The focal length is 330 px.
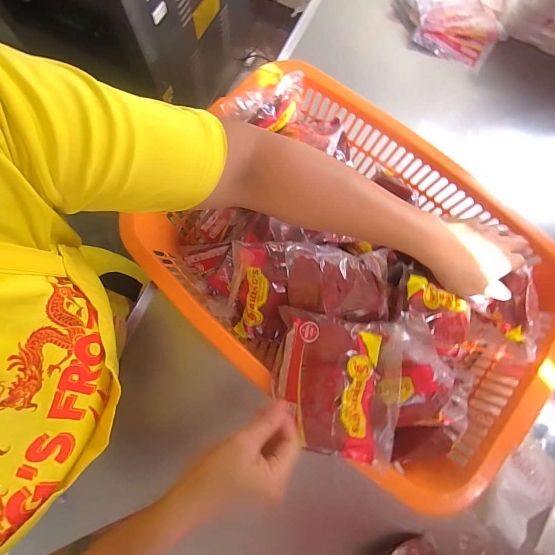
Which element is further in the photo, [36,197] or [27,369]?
[27,369]

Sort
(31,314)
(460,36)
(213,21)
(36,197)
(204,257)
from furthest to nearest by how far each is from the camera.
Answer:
1. (213,21)
2. (460,36)
3. (204,257)
4. (31,314)
5. (36,197)

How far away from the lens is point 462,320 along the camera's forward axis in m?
0.439

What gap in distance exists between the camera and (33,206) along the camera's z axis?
191 mm

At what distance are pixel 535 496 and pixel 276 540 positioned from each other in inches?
15.36

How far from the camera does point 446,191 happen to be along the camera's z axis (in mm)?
468

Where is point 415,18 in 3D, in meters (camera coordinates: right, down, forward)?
(0.285, -0.536, 0.650)

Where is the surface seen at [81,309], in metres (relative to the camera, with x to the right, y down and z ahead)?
(-0.147, 0.023, 0.244)

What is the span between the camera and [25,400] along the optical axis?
0.217 meters

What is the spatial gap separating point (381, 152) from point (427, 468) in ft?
1.356

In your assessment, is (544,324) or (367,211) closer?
(367,211)

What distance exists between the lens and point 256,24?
154.3 centimetres

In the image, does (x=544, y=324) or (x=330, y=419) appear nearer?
(x=330, y=419)

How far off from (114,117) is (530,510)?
64.0 cm

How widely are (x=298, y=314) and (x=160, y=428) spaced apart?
0.410m

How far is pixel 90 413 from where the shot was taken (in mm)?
276

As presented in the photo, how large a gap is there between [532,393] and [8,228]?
52.4cm

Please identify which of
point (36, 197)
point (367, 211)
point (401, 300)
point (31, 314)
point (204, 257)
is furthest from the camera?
point (204, 257)

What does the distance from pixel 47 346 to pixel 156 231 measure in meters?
0.242

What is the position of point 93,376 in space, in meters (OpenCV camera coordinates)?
(-0.150, 0.079, 0.269)

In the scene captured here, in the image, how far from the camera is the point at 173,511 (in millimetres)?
289

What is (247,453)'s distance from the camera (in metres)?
0.304

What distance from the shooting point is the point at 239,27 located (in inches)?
62.00
